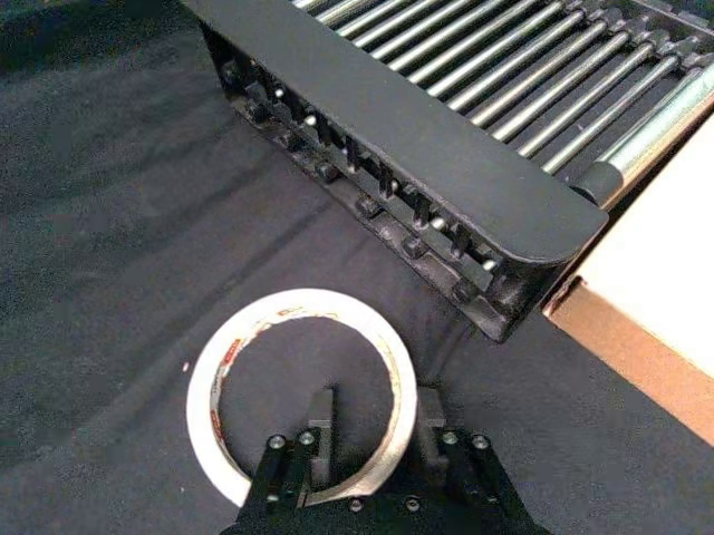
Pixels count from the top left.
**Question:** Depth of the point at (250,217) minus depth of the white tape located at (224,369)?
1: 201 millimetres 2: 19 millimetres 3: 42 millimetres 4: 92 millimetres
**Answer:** 3

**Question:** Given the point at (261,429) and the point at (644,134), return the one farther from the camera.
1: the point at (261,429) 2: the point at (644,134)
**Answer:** 1

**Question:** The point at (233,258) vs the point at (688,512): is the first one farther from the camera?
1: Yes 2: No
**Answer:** 1

